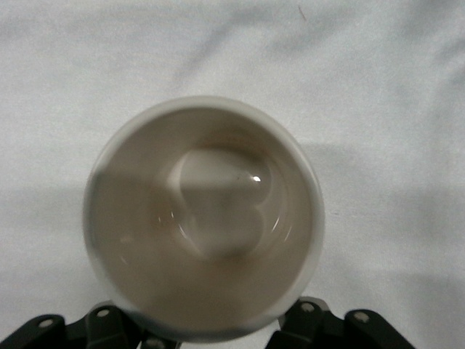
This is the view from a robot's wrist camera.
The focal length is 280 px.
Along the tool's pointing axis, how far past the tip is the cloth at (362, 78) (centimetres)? 3.2
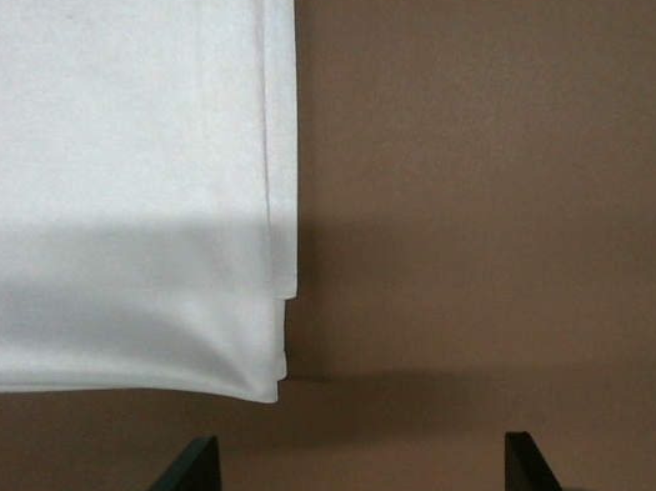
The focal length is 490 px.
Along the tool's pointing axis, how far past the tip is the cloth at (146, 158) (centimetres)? 4.7
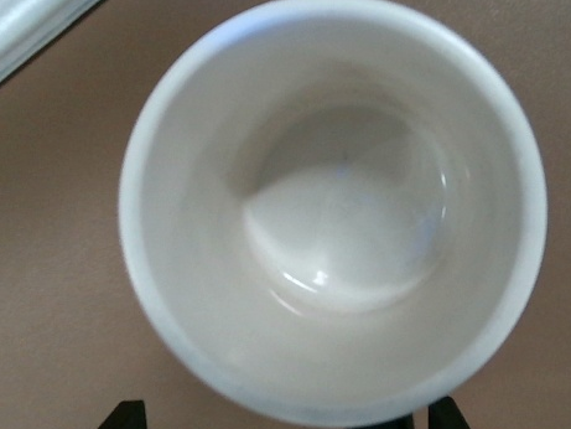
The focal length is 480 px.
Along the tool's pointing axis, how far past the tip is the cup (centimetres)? 3.9
